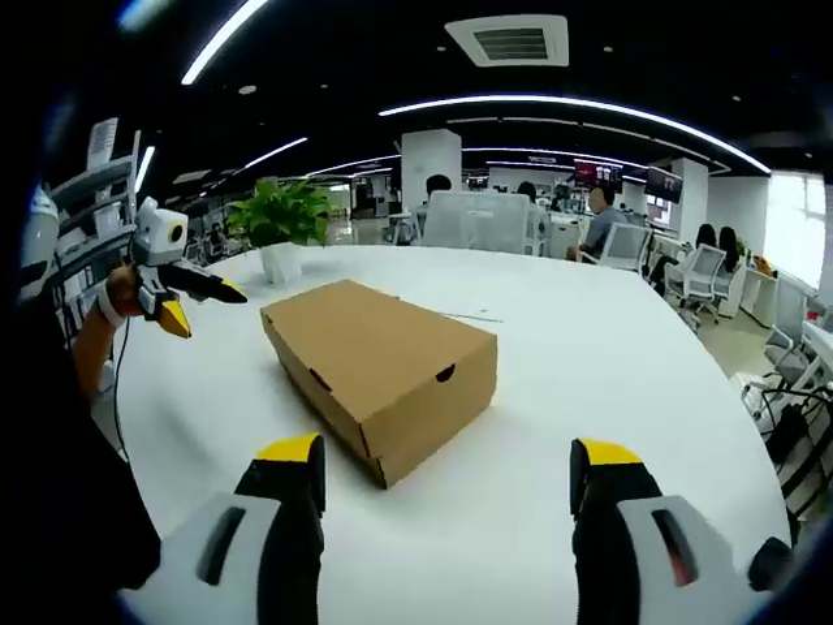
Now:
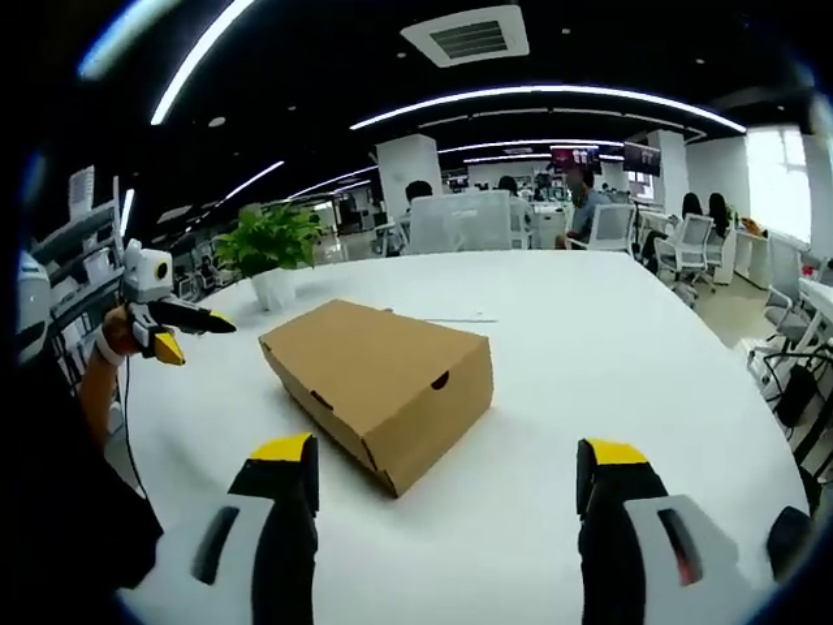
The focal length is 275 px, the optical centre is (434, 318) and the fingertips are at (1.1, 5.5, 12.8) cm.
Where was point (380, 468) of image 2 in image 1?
[373, 455]
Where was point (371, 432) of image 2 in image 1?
[369, 419]
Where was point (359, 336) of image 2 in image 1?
[366, 318]
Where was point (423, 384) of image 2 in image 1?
[427, 375]
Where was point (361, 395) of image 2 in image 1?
[363, 379]
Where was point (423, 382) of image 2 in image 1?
[428, 372]
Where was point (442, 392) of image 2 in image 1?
[446, 385]
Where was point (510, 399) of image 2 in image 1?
[512, 397]
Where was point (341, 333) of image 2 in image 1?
[347, 314]
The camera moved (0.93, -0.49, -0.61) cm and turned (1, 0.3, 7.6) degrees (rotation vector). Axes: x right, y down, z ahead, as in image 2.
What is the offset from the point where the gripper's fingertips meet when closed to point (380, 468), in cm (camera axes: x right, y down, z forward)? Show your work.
Same point in image 1: (373, 455)
Lens distortion: too large to triangulate
Estimated depth ≈ 18.0 cm
Right of the camera ≈ -4.0 cm
Down from the camera ≈ 11.2 cm
Offset = (right, down, depth) - fingertips = (-4.0, 11.2, 18.0) - (1.1, 5.5, 12.8) = (-5.1, 5.7, 5.2) cm
Is that point where the fingertips would close? no
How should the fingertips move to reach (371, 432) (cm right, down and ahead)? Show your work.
Same point in image 1: (369, 419)
Lens distortion: too large to triangulate
Estimated depth ≈ 17.1 cm
Right of the camera ≈ -4.3 cm
Down from the camera ≈ 7.8 cm
Offset = (right, down, depth) - fingertips = (-4.3, 7.8, 17.1) - (1.1, 5.5, 12.8) = (-5.4, 2.3, 4.3) cm
Is that point where the fingertips would close? no
